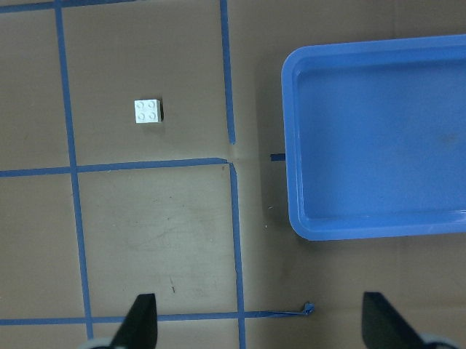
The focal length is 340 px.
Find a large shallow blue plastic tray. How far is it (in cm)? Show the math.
Pixel: (374, 109)
Edges: (372, 41), (383, 236)
Size in the image = √((383 - 372)² + (236 - 41)²) = 195 px
Actual size ≈ 26.2 cm
Distance = focal length × actual size / size in the image = 340 × 26.2 / 195 = 45.7 cm
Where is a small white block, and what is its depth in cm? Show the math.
Pixel: (148, 112)
Edges: (135, 111), (160, 111)
Size in the image = 160 - 135 = 25 px
Actual size ≈ 3.5 cm
Distance = focal length × actual size / size in the image = 340 × 3.5 / 25 = 47.6 cm
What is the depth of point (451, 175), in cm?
48.4
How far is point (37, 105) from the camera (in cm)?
50.2
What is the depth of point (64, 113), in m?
0.501
